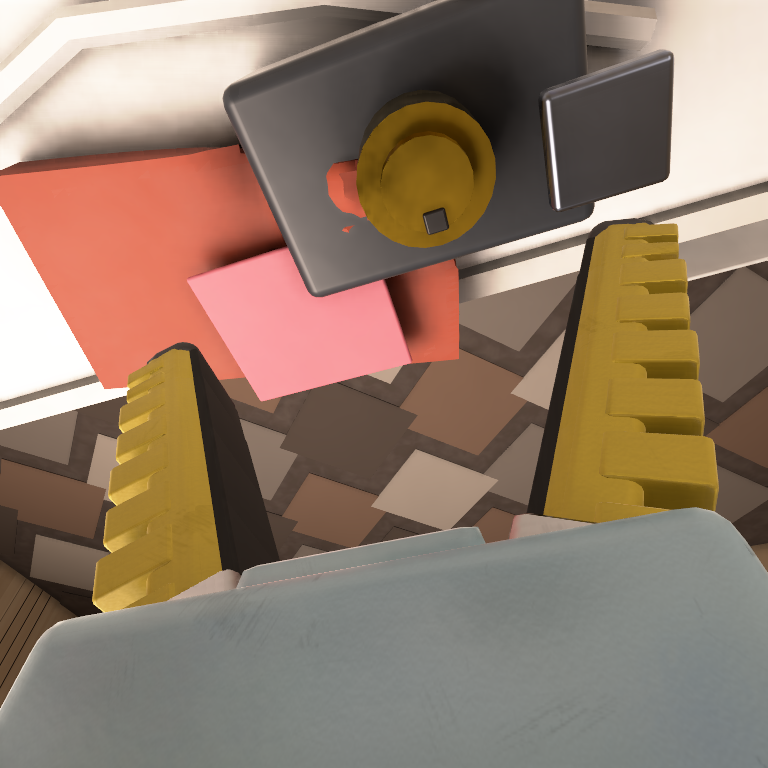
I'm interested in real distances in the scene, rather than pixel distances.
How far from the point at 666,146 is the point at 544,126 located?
0.04 m

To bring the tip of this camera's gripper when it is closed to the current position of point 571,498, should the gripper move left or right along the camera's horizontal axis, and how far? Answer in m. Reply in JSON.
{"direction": "right", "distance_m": 0.022}

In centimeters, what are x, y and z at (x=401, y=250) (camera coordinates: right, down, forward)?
(0.8, -5.7, 21.2)

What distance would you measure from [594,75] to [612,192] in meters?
0.03

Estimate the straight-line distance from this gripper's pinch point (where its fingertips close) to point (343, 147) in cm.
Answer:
9.0

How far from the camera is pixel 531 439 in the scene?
1.44 meters

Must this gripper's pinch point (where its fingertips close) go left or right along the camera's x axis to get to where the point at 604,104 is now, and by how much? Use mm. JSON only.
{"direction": "right", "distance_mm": 61}

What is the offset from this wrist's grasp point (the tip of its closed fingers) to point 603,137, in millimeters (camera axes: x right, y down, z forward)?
(63, -57, 5)

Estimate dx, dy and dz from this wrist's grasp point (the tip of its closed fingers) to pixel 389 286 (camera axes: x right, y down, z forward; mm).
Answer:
(1, -35, 113)

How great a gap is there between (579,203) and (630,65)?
37 mm

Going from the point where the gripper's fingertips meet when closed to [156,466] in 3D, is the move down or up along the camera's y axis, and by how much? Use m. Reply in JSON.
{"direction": "down", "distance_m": 0.031}

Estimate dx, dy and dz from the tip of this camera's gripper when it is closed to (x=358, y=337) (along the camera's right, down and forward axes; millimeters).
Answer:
(-15, -9, 114)

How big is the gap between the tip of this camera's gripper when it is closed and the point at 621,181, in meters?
0.09

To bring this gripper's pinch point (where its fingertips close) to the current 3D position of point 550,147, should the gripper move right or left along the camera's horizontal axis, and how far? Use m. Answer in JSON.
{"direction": "right", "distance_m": 0.048}

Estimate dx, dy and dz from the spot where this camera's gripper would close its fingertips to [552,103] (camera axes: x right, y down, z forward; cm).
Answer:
(4.6, -6.4, 0.0)

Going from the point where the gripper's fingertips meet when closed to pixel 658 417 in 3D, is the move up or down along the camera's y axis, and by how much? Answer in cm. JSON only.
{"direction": "down", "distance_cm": 2.0}

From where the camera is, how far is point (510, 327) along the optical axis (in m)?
1.20

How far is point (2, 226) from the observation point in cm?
25.7

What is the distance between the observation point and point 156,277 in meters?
0.25

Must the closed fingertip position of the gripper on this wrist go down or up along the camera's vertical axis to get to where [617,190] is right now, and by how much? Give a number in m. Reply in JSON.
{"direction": "up", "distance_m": 0.045}
